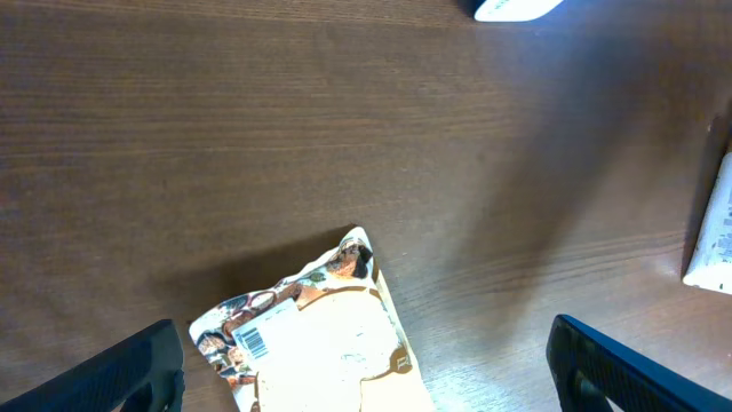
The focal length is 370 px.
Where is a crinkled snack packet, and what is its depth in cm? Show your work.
Location: (303, 343)
Edge pixels: (230, 384), (397, 317)
Size in the image = √((397 - 230)² + (384 - 317)²) = 180 px
Actual size ≈ 14.3 cm
Distance from the camera = focal length · actual size / size in the image = 370 · 14.3 / 180 = 29.4 cm
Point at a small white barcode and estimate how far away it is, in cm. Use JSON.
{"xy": [253, 338], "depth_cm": 27.1}
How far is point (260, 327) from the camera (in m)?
0.273
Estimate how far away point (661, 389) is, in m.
0.063
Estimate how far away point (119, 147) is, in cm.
26.4
